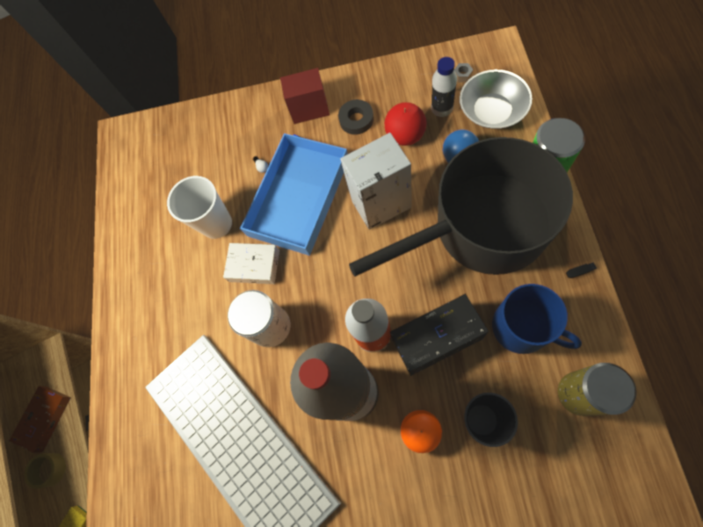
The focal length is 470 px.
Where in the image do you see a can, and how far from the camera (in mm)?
(258, 319), 709 mm

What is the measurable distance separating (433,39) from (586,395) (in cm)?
192.9

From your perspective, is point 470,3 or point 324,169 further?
point 470,3

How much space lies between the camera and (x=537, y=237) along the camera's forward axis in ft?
2.640

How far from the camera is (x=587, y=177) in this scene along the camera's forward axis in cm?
181.1

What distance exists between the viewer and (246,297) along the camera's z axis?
723 millimetres

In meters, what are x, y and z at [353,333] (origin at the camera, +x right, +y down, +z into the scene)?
(0.003, 0.100, 0.665)

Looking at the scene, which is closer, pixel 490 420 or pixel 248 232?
pixel 490 420

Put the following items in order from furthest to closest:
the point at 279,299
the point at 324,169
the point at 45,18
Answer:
the point at 45,18 > the point at 324,169 > the point at 279,299

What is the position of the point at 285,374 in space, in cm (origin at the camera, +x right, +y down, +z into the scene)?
(-11.2, 18.8, 78.7)

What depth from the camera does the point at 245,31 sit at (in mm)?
2281

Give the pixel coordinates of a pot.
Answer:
(492,208)

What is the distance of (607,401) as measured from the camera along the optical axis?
60.0cm

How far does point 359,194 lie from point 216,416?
0.430 metres

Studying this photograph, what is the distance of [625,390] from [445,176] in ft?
1.309

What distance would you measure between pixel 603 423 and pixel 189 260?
2.459 ft

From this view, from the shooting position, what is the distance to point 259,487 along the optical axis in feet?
2.355

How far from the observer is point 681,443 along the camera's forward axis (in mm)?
1480

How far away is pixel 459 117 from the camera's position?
907 mm

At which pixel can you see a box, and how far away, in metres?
(438,334), 0.706 metres
